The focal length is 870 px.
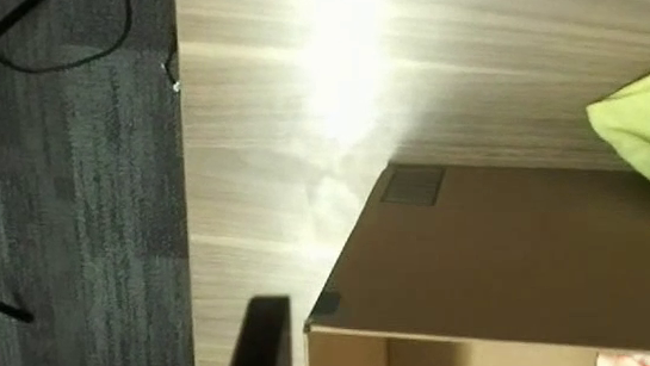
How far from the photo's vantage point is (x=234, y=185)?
2.391ft

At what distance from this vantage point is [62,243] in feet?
5.467

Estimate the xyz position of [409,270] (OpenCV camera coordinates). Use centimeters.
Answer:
(5.0, 5.2, 51.3)

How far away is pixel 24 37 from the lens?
1.539 meters

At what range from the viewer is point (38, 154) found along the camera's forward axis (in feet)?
5.294

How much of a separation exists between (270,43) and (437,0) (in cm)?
13.3

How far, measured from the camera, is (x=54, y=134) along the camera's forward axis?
62.55 inches

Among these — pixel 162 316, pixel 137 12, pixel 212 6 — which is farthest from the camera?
pixel 162 316

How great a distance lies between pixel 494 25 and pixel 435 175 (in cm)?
12.0

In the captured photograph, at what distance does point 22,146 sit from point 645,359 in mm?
1260

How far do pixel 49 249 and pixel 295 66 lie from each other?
1.138m

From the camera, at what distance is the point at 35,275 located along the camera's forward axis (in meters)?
1.710

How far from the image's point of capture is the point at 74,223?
1.645m

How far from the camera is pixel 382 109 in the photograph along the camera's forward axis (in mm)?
678

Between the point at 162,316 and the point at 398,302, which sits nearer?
the point at 398,302

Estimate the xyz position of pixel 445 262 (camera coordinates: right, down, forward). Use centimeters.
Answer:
(7.3, 4.8, 52.2)

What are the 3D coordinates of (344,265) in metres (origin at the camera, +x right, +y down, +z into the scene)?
(0.012, 0.050, 0.523)

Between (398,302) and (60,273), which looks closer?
(398,302)

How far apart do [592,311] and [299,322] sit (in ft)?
1.134

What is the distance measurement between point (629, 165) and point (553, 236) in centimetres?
13.7

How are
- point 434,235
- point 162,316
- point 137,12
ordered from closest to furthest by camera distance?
point 434,235 < point 137,12 < point 162,316

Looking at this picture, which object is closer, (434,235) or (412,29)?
(434,235)

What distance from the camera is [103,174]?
62.68 inches
